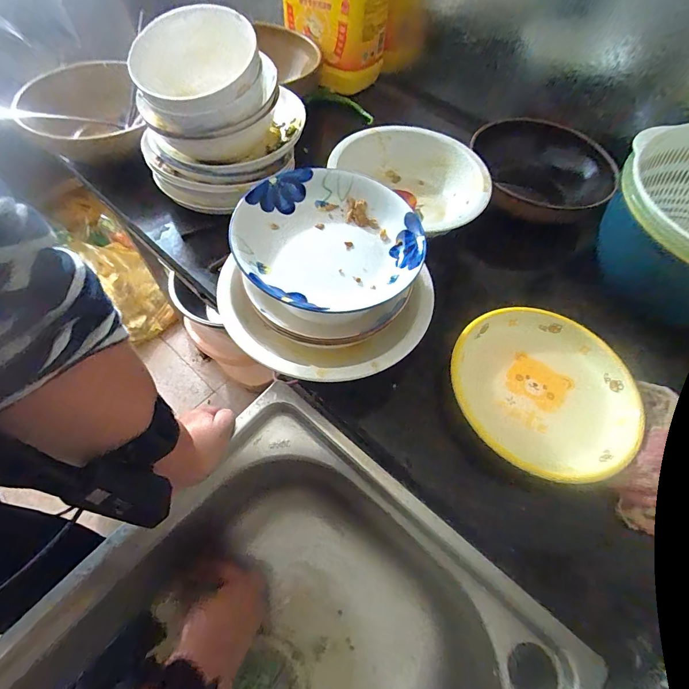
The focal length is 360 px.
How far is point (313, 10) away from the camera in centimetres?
64.4

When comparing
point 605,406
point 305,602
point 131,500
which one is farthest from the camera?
point 305,602

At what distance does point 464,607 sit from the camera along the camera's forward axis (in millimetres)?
420

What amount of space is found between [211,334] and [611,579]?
89.7 centimetres

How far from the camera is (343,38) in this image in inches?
25.93

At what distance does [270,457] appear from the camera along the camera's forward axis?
1.312 ft

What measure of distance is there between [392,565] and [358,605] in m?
0.064

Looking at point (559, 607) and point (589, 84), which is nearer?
point (559, 607)

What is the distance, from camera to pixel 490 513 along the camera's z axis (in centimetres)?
35.5

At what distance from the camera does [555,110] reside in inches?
25.23

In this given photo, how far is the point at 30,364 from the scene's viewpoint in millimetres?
192

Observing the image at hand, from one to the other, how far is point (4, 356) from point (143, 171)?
476 mm

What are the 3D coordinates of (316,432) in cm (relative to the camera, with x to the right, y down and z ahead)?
(-3.1, 9.8, 40.4)

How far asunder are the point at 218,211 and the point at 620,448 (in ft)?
1.842

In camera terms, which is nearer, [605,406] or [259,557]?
[605,406]

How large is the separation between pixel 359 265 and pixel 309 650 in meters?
0.453

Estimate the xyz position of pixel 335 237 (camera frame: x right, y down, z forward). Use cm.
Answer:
(-1.0, -11.3, 38.0)

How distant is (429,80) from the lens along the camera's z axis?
741mm

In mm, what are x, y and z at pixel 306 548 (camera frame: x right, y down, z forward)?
(-50, 266, 471)

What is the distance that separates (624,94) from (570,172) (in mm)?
160

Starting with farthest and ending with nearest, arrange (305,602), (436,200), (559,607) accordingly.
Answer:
1. (436,200)
2. (305,602)
3. (559,607)

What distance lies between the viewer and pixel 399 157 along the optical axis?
0.585 m

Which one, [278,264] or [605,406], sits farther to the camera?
[605,406]
